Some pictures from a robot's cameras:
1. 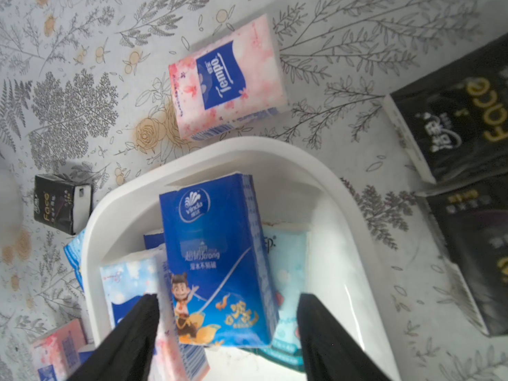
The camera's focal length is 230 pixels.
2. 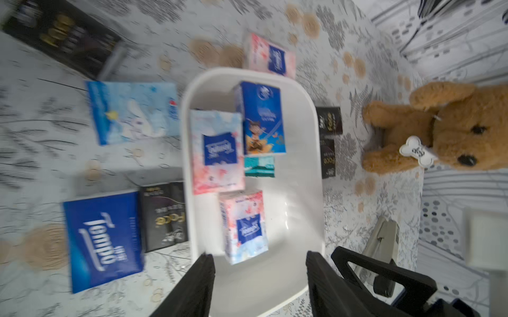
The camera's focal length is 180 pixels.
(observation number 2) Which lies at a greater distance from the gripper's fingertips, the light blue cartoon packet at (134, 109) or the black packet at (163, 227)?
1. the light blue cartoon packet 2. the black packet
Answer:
1
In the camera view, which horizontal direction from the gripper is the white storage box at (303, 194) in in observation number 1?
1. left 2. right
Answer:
2
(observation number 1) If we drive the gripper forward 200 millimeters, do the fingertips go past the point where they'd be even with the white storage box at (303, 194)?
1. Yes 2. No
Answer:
1
